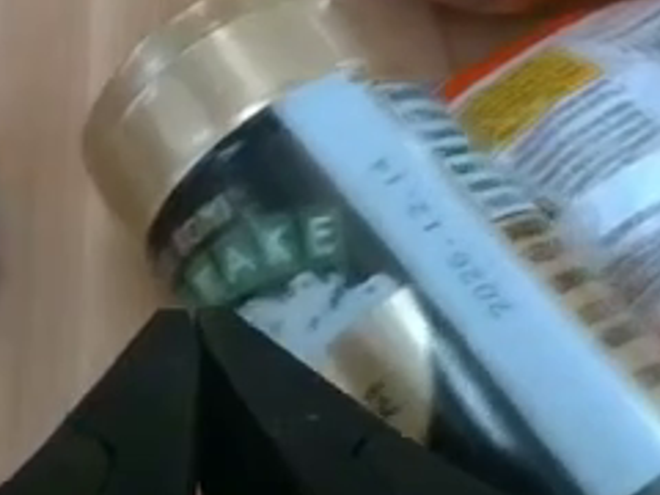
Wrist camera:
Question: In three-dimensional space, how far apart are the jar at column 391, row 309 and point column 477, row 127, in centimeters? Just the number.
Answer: 6.8

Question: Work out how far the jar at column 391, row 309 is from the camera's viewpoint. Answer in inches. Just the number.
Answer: 5.0

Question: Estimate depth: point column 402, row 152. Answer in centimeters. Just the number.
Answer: 13.6

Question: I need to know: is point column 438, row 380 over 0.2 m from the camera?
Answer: Nope

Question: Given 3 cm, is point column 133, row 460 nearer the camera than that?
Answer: Nope

